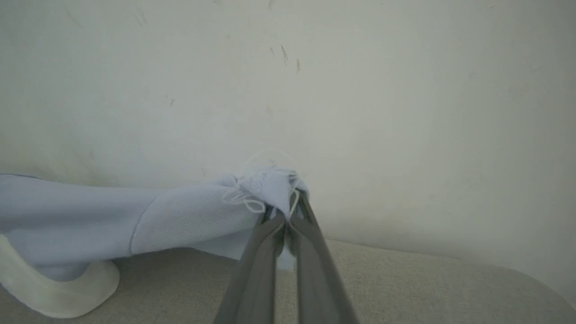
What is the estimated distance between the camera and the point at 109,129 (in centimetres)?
35.9

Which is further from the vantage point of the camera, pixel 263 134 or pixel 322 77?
pixel 263 134

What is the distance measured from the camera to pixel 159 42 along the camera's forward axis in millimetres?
268

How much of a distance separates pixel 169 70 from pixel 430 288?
44.1cm

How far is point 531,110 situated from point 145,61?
50.6 cm

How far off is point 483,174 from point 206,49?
1.449 ft

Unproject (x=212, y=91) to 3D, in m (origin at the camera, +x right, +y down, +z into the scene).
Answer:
(-0.101, -0.096, 0.300)

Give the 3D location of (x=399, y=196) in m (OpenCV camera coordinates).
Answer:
(0.198, 0.061, 0.387)

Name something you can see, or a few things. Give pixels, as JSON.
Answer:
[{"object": "loose white thread", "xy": [262, 206]}]

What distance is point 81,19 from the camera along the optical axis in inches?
10.16

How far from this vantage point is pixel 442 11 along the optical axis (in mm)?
220

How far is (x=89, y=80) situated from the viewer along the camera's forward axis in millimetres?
308

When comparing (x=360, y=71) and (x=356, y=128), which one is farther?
(x=356, y=128)

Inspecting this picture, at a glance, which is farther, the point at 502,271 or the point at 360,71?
the point at 502,271

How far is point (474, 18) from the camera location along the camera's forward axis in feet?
0.72

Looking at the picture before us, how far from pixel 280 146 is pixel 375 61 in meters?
0.17

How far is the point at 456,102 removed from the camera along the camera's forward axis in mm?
276

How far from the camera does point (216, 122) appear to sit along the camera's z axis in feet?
1.08
